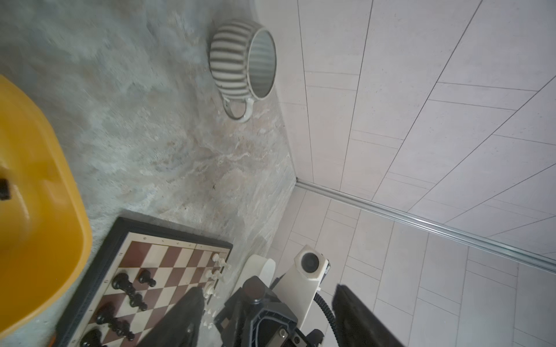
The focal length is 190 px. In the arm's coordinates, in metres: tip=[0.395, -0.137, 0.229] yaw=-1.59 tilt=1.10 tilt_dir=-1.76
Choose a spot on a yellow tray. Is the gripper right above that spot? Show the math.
Yellow tray: at (45, 228)
Where the gripper would land: (50, 178)
Error right in the picture ≈ -0.025 m
Error up in the picture ≈ -0.026 m
Picture right, in the arm's axes = (cos(yaw), sin(yaw)) = (cos(-1.59), sin(-1.59)) = (-0.019, -1.000)
Picture up, in the arm's axes = (-sin(yaw), cos(yaw)) = (1.000, -0.019)
Move = error right × picture right + error up × picture up = -0.025 × (-0.019, -1.000) + (-0.026) × (1.000, -0.019) = (-0.026, 0.025) m
Goal = tip + move = (0.395, -0.137) + (-0.026, 0.025) = (0.369, -0.112) m
Length of the move = √((-0.026)² + 0.025²) = 0.036 m
Lined up (within 0.02 m)? 0.036 ≥ 0.02, so no
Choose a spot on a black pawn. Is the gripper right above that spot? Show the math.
Black pawn: at (143, 278)
Where the gripper would land: (50, 178)
Error right in the picture ≈ 0.013 m
Error up in the picture ≈ -0.158 m
Picture right, in the arm's axes = (cos(yaw), sin(yaw)) = (cos(-1.59), sin(-1.59)) = (-0.019, -1.000)
Picture up, in the arm's axes = (-sin(yaw), cos(yaw)) = (1.000, -0.019)
Move = error right × picture right + error up × picture up = 0.013 × (-0.019, -1.000) + (-0.158) × (1.000, -0.019) = (-0.158, -0.010) m
Goal = tip + move = (0.395, -0.137) + (-0.158, -0.010) = (0.237, -0.147) m
Length of the move = √((-0.158)² + (-0.010)²) = 0.158 m
Lined up (within 0.02 m)? 0.158 ≥ 0.02, so no
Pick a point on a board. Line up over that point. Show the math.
Board: at (174, 253)
Where the gripper would land: (50, 178)
Error right in the picture ≈ 0.065 m
Error up in the picture ≈ -0.170 m
Picture right, in the arm's axes = (cos(yaw), sin(yaw)) = (cos(-1.59), sin(-1.59)) = (-0.019, -1.000)
Picture up, in the arm's axes = (-sin(yaw), cos(yaw)) = (1.000, -0.019)
Move = error right × picture right + error up × picture up = 0.065 × (-0.019, -1.000) + (-0.170) × (1.000, -0.019) = (-0.171, -0.062) m
Goal = tip + move = (0.395, -0.137) + (-0.171, -0.062) = (0.224, -0.199) m
Length of the move = √((-0.171)² + (-0.062)²) = 0.182 m
Lined up already (within 0.02 m)? 0.182 ≥ 0.02, so no
